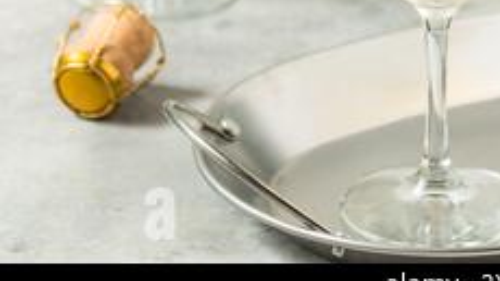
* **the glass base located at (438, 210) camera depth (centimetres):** 109.3
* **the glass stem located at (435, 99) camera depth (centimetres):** 109.3
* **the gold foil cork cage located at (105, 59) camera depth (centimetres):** 116.7
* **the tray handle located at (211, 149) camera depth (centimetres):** 108.7
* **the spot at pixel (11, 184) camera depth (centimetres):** 112.1
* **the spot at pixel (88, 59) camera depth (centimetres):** 116.7
